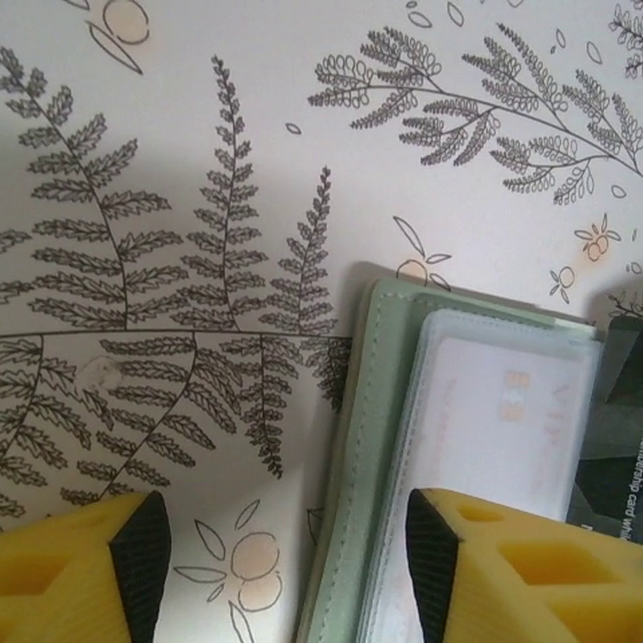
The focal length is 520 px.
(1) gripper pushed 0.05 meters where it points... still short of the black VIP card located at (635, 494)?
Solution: No.
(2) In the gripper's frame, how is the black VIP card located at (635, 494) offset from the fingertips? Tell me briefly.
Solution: Move 0.089 meters right, 0.024 meters down and 0.029 meters forward.
